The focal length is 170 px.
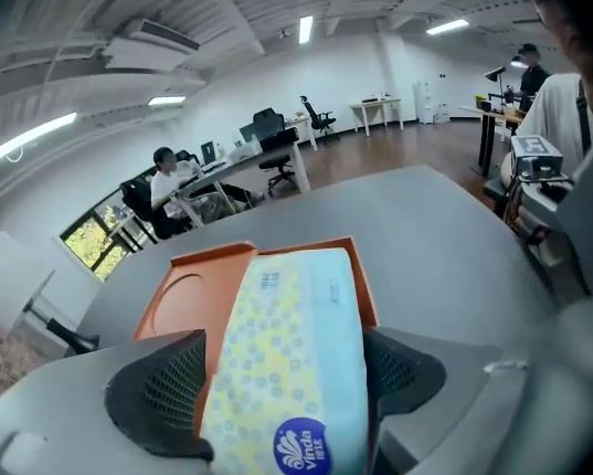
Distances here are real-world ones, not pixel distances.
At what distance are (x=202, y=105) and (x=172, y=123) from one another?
34.37 inches

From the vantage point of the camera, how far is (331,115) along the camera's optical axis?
10.717 feet

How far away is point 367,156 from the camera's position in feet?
7.404

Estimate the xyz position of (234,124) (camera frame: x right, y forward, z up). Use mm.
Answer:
(-1354, 3245, 2627)

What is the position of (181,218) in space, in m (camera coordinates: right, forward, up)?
(-1.146, 1.435, 0.205)

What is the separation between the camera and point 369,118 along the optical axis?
3.286 m

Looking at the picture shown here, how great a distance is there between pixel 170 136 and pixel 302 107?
318.3cm

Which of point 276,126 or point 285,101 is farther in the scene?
point 285,101

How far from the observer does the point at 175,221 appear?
1.416 meters

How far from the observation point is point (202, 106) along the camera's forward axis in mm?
2871

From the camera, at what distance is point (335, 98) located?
9.988 feet

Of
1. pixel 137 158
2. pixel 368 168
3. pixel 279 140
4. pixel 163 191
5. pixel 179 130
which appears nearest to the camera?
pixel 279 140

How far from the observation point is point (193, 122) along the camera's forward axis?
9.940 feet

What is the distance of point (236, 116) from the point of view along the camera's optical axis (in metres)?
3.146

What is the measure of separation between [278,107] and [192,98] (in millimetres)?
1991

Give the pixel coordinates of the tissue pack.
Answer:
[292, 346]

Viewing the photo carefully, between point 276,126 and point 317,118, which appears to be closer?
point 276,126

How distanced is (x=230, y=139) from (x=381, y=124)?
3579 millimetres
